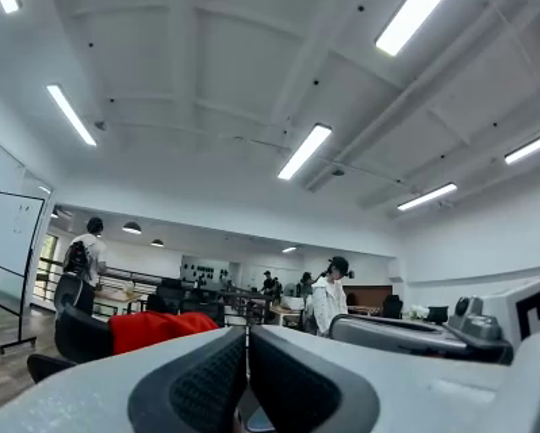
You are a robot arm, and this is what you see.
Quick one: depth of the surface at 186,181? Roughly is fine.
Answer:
approximately 411 cm
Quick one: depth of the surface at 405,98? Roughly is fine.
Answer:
approximately 235 cm
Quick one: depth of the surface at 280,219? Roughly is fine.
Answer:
approximately 459 cm
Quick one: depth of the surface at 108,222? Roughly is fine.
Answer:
approximately 534 cm
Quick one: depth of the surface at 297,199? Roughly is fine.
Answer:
approximately 486 cm
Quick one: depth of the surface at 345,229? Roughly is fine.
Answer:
approximately 510 cm
